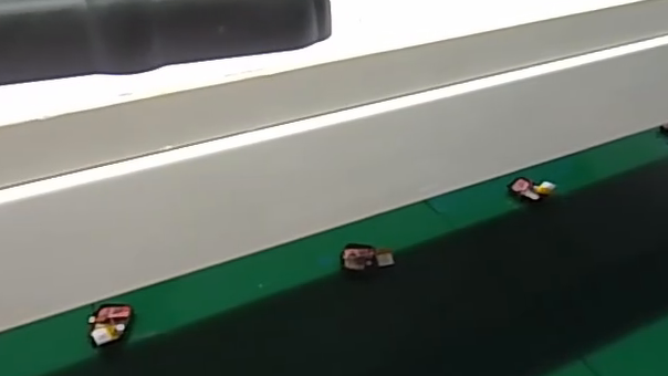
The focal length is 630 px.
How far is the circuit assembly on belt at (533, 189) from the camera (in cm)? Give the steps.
Opposite edges: (508, 184), (553, 191)
Actual span ~ 5.9 cm
Span in pixels = sqrt((553 - 508)**2 + (191 - 184)**2) = 46 px
Distance from the camera = focal length * actual span / span in pixels = 630 * 5.9 / 46 = 80.8 cm
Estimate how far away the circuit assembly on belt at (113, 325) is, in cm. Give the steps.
Opposite edges: (87, 320), (131, 320)
Actual span ~ 4.3 cm
Span in pixels = 131 - 87 = 44 px
Distance from the camera = focal length * actual span / span in pixels = 630 * 4.3 / 44 = 61.6 cm
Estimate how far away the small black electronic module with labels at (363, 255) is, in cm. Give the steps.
Opposite edges: (339, 257), (393, 257)
Actual span ~ 6.1 cm
Span in pixels = 393 - 339 = 54 px
Distance from the camera = focal length * actual span / span in pixels = 630 * 6.1 / 54 = 71.2 cm
